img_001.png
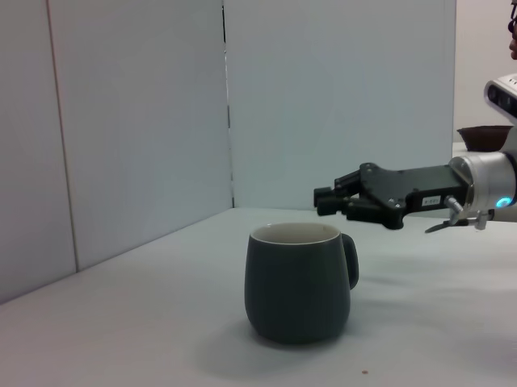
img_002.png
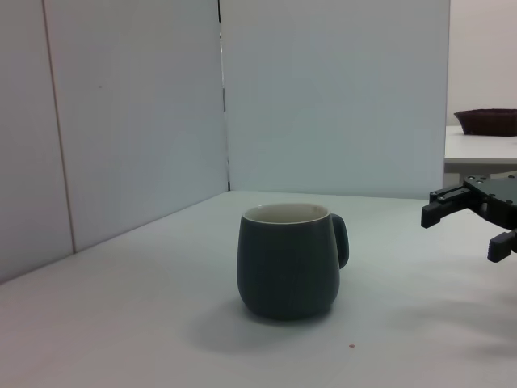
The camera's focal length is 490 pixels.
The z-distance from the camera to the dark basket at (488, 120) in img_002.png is one hundred ninety-four centimetres.
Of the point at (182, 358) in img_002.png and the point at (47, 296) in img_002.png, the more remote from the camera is the point at (47, 296) in img_002.png.
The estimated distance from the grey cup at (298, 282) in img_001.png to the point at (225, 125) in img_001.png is fifty-seven centimetres.
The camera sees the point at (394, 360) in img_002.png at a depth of thirty-six centimetres.
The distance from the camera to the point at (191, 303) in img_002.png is forty-seven centimetres.
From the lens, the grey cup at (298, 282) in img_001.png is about forty centimetres away.
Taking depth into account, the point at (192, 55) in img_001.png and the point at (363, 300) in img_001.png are fifty-two centimetres apart.
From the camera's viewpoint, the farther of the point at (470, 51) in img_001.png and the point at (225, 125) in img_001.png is the point at (470, 51) in img_001.png.
